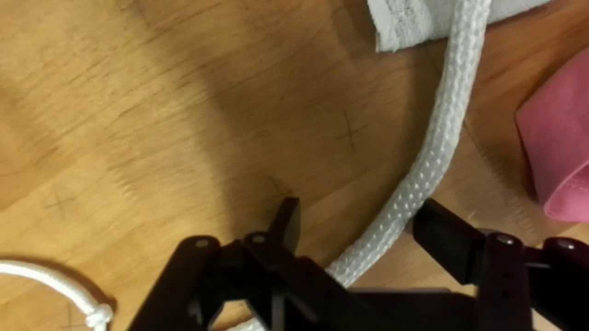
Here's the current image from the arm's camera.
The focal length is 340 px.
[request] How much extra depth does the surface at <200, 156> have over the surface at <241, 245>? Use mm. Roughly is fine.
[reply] Something like 39 mm.
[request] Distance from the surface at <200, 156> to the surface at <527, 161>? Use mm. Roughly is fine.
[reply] ~151 mm
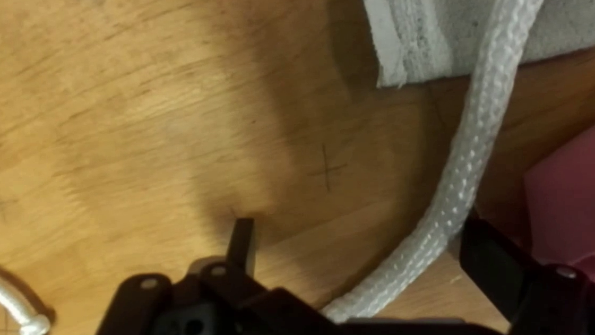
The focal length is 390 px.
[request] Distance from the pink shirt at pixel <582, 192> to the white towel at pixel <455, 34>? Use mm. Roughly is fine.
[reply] ~67 mm
